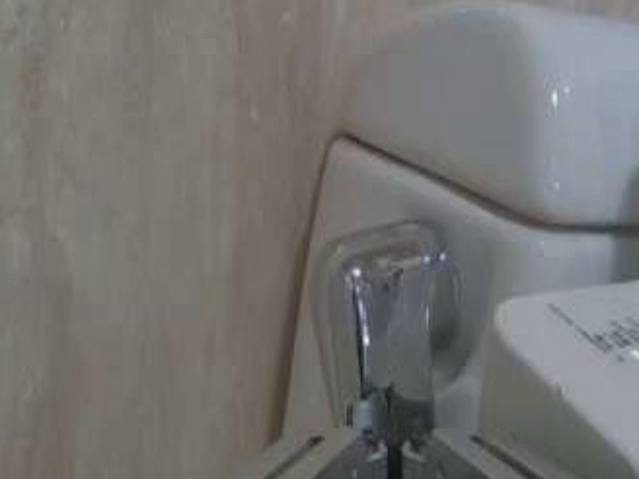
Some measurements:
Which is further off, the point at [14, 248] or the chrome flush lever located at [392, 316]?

the point at [14, 248]

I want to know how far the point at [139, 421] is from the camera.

14 in

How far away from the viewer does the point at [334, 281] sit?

9 in

